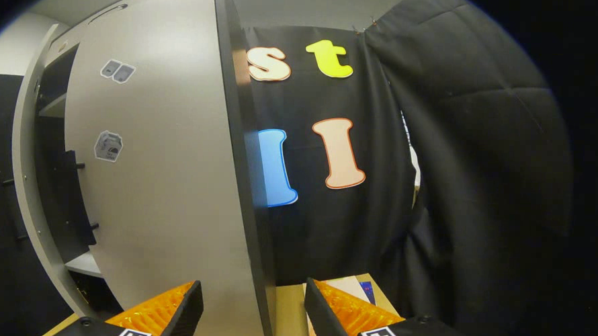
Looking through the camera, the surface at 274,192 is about 74 cm away.
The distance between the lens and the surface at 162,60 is 22 cm.
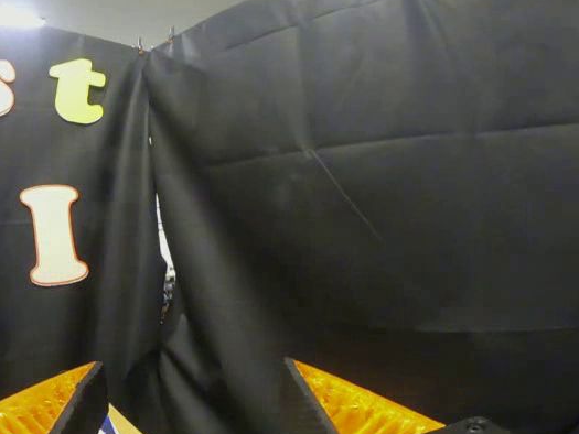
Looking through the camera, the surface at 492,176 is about 49 cm away.
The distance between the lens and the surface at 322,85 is 67 cm.
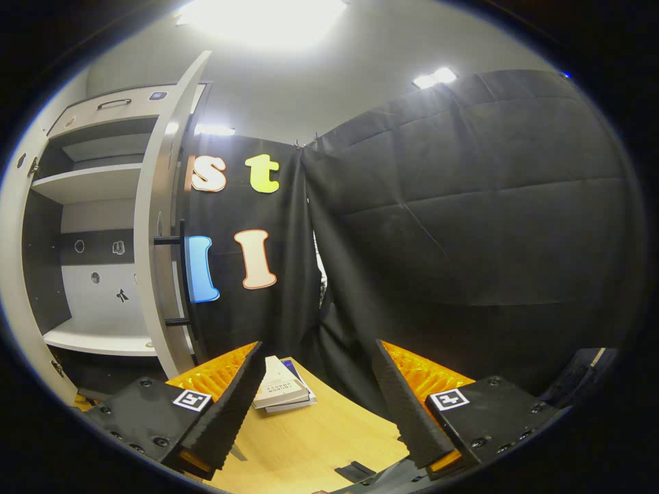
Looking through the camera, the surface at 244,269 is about 95 cm away.
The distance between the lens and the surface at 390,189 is 74 cm.
